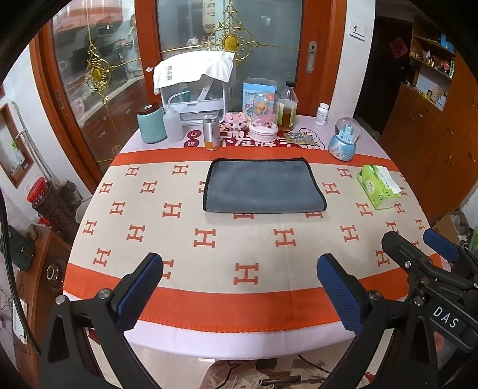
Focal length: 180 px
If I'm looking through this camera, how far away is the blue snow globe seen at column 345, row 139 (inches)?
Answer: Roughly 20.6 inches from the viewpoint.
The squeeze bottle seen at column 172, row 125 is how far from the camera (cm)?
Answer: I'd estimate 57.5 centimeters.
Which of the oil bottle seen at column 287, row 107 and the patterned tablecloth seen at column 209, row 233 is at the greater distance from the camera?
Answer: That's the oil bottle.
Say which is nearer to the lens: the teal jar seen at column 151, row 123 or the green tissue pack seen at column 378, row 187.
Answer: Looks like the green tissue pack.
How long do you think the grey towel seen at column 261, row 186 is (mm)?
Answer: Somewhere around 297 millimeters.
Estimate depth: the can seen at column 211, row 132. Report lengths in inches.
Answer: The can seen at column 211, row 132 sits about 21.0 inches away.
